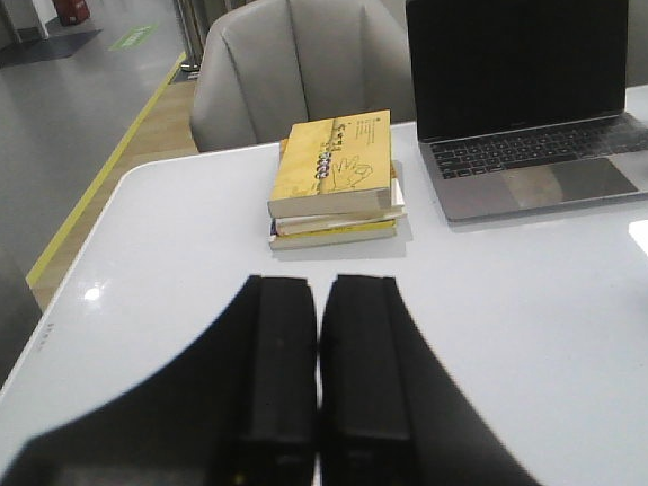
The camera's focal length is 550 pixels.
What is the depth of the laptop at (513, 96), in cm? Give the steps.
Physical size: about 29.6 cm
Opposite edges: (417, 111), (624, 79)
Size in pixels = sqrt((624 - 417)^2 + (111 - 79)^2) = 209 px
Depth = focal length * physical size / size in pixels = 550 * 29.6 / 209 = 77.9 cm
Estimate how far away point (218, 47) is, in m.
1.117
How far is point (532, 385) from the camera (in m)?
0.456
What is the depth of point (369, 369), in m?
0.083
